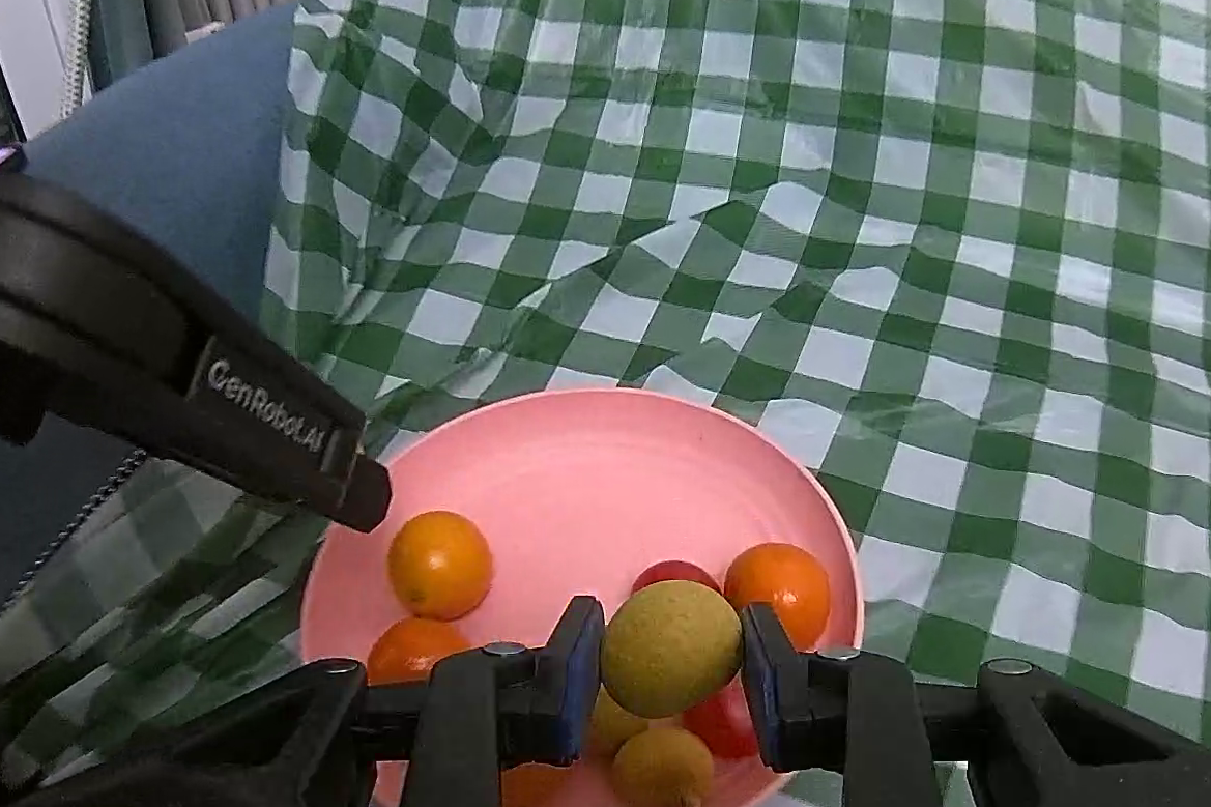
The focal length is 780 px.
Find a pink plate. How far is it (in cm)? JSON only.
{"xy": [580, 487], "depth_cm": 31.5}
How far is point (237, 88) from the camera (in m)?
0.336
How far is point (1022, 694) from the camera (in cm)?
8.2
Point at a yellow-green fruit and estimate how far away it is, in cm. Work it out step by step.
Location: (672, 641)
Edges: (670, 581), (670, 715)
Apparent size = 715 − 581 = 134 px
Real size ≈ 2.4 cm
Distance from the camera = focal length × real size ÷ apparent size = 780 × 2.4 ÷ 134 = 14.0 cm
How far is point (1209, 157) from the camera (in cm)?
37.0
